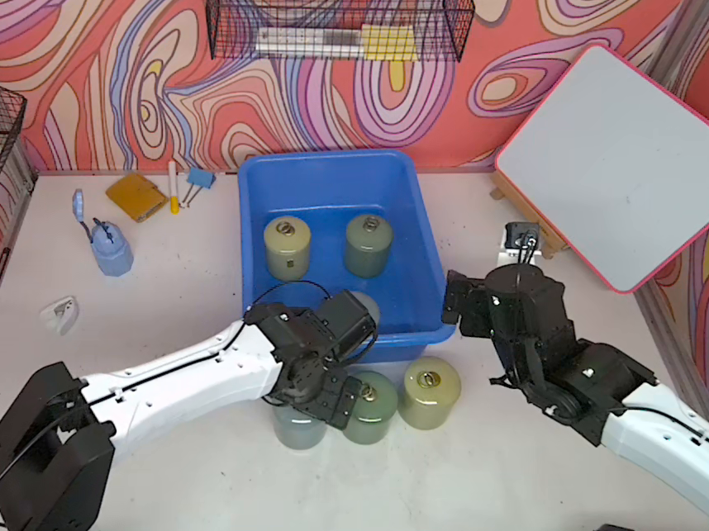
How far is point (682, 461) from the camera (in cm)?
48.2
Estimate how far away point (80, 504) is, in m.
0.438
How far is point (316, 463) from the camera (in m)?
0.864
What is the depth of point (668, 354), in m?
0.992
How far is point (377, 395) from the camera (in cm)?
82.8
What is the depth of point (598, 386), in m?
0.541
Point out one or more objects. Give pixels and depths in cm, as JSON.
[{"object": "yellow-green tea canister", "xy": [431, 384], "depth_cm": 83.6}, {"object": "blue binder clip", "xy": [198, 178], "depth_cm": 120.7}, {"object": "yellow sticky note pad", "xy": [139, 198], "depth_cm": 117.3}, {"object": "white board pink frame", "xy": [625, 175], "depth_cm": 114.3}]
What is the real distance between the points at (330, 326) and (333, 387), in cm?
13.2
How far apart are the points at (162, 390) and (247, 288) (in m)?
0.411
